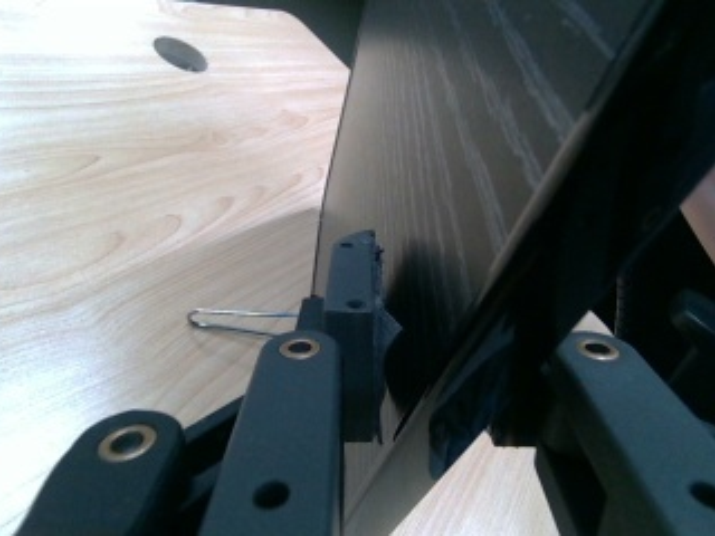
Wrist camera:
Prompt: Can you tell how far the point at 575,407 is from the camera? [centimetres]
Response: About 6.6 centimetres.

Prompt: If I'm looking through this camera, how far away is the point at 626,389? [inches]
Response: That's 2.6 inches.

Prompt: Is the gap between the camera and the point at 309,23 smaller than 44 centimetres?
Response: No.

